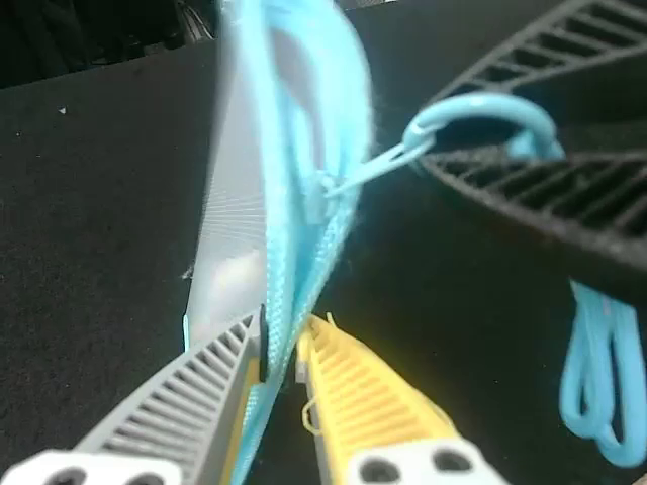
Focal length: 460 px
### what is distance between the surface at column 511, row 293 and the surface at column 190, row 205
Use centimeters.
about 25.2 centimetres

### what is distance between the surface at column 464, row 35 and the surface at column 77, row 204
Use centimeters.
about 42.3 centimetres

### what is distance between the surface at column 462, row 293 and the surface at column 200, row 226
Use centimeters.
about 20.3 centimetres

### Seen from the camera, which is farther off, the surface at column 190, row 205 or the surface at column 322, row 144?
the surface at column 190, row 205

